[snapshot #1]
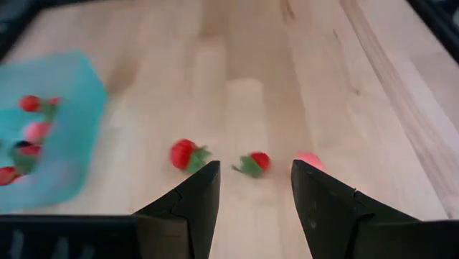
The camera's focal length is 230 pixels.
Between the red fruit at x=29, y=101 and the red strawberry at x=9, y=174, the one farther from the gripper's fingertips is the red fruit.
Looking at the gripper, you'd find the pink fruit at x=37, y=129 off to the left in this shot.
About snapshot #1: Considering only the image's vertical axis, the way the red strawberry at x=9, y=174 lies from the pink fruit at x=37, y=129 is down.
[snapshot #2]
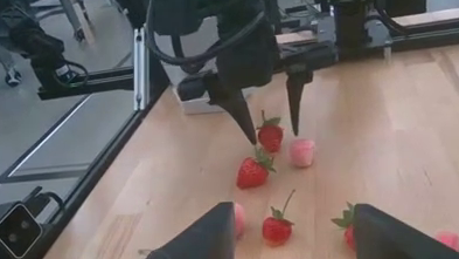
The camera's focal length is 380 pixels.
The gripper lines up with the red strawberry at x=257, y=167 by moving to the left.
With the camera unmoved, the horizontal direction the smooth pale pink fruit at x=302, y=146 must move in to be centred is left.
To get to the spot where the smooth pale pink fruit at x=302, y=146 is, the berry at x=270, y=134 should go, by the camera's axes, 3.5 cm right, 1.6 cm down and 3.7 cm back.
